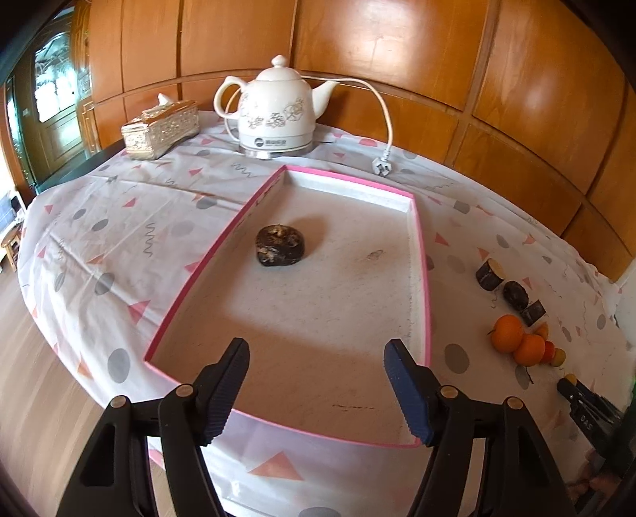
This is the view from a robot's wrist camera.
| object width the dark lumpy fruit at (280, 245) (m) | 0.045 |
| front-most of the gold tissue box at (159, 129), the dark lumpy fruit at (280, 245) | dark lumpy fruit |
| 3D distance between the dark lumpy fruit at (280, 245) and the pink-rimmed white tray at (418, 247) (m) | 0.138 |
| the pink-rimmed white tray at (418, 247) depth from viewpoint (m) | 0.234 |
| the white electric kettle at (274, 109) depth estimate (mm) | 330 |
